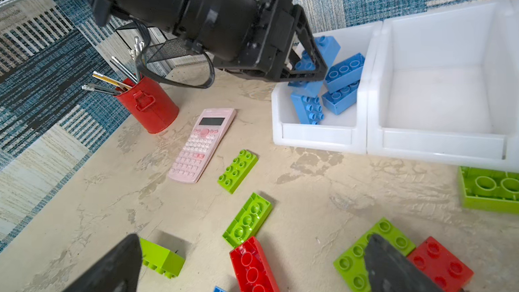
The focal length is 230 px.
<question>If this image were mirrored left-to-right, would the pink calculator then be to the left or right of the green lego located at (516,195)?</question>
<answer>right</answer>
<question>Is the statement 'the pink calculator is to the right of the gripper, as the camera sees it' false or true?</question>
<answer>false</answer>
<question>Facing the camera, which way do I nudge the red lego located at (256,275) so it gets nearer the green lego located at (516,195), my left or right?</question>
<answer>left</answer>
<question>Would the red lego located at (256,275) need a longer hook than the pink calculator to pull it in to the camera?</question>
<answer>no</answer>
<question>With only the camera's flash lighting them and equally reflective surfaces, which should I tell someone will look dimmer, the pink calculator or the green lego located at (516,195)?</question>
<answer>the pink calculator</answer>
